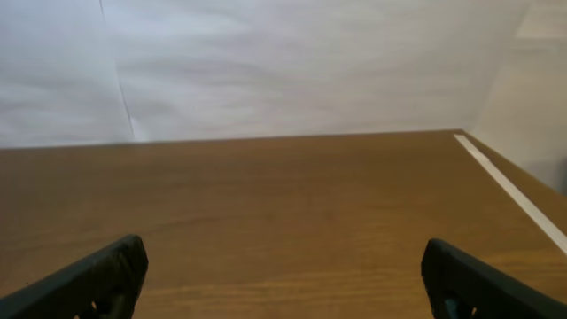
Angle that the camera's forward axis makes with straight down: 59°
